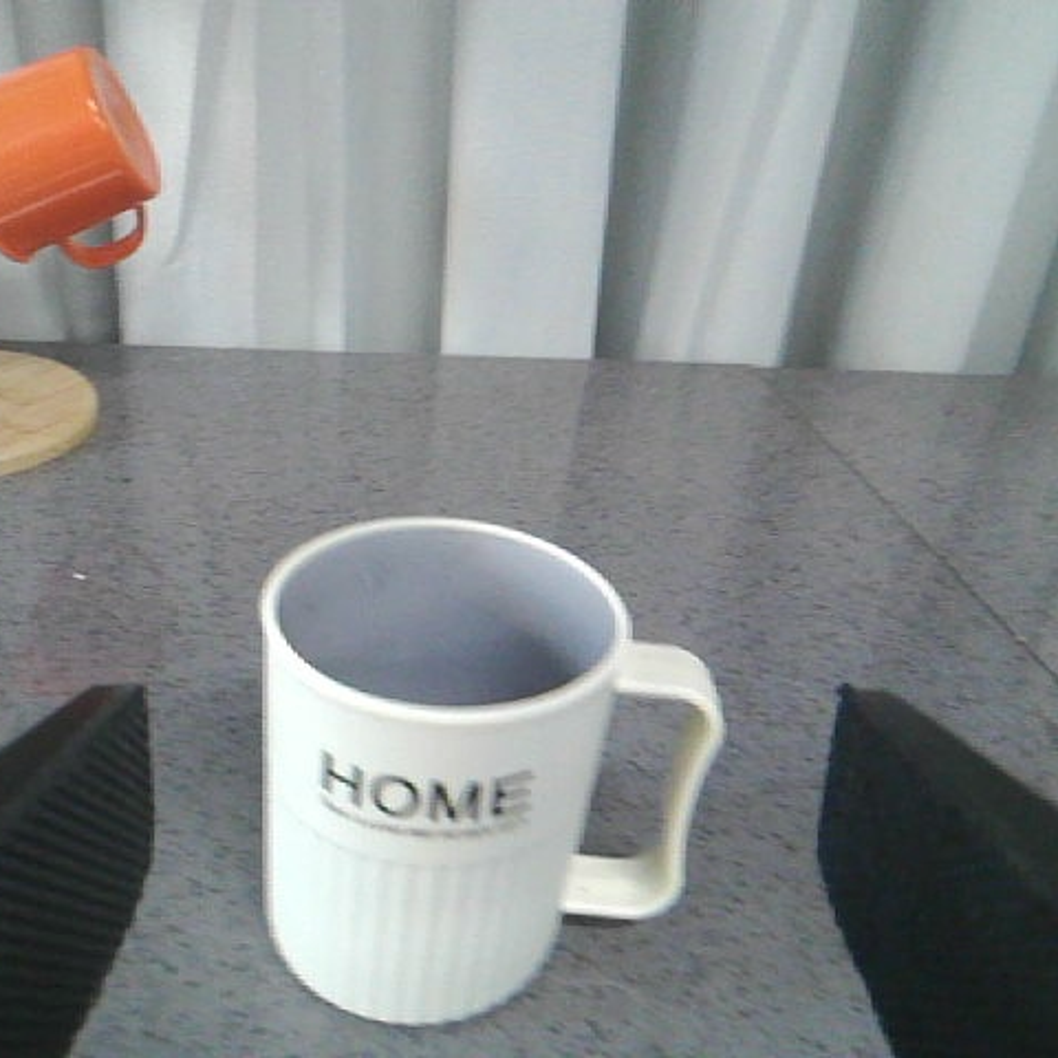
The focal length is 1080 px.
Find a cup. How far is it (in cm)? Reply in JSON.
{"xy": [448, 660], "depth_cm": 29.6}
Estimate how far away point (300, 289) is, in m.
0.626
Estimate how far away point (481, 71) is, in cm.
57.7
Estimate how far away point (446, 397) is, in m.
0.597
